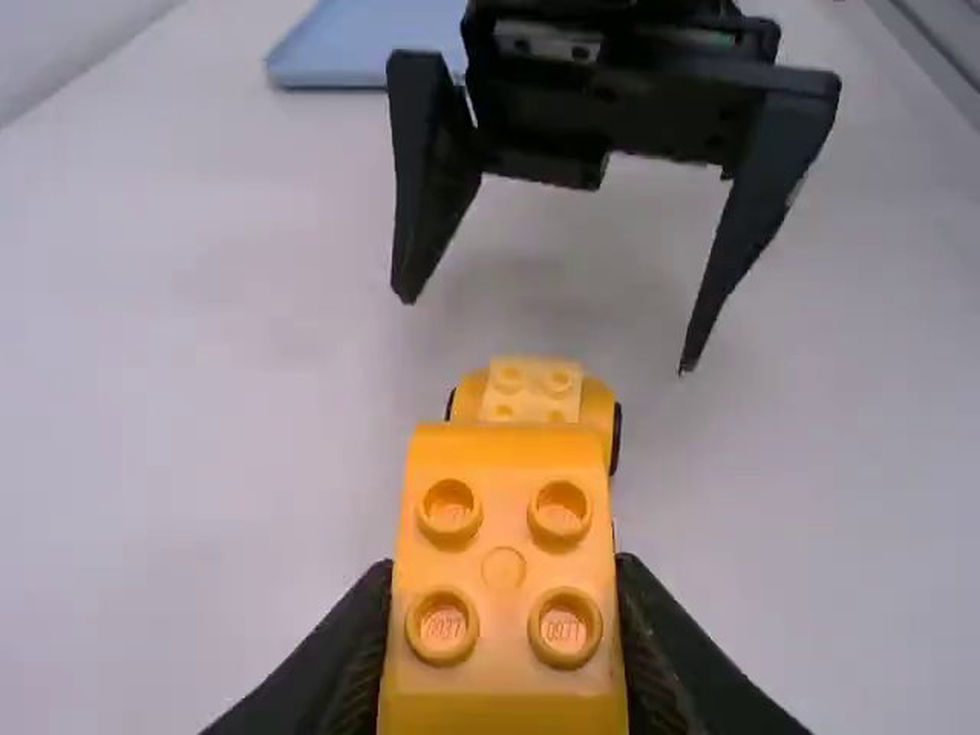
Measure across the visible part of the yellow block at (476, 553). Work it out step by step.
Physical span: about 3.1 cm
Edge pixels: (397, 553), (613, 553)
Span in pixels = 613 - 397 = 216 px
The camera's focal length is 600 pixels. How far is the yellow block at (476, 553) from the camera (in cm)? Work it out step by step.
Distance = focal length * physical span / span in pixels = 600 * 3.1 / 216 = 8.6 cm
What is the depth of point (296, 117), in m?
0.425
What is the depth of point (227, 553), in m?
0.204
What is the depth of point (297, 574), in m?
0.199
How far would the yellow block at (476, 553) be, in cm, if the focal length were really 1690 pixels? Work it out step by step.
Distance = focal length * physical span / span in pixels = 1690 * 3.1 / 216 = 24.3 cm
